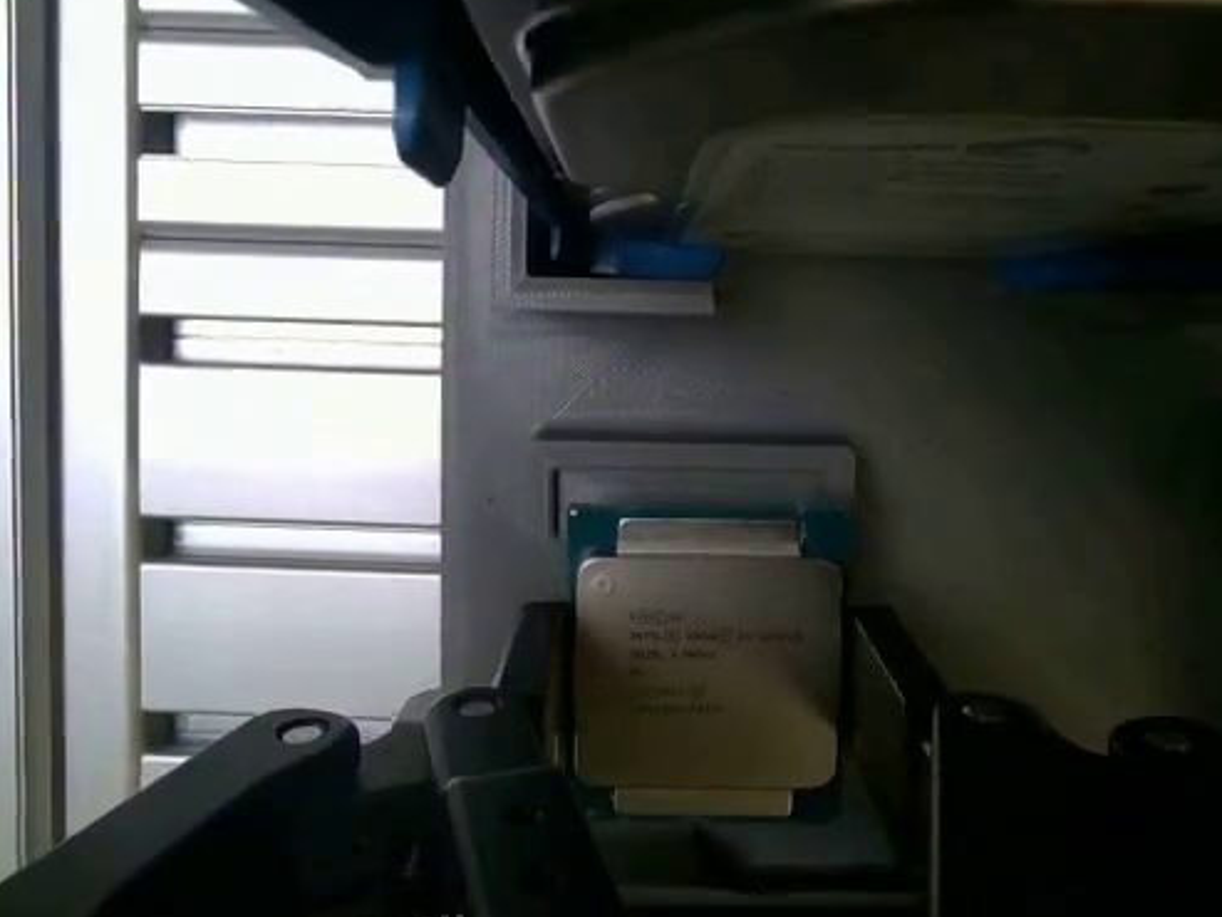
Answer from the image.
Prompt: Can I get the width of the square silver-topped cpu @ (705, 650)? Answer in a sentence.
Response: The real width of the square silver-topped cpu @ (705, 650) is roughly 1.5 in.

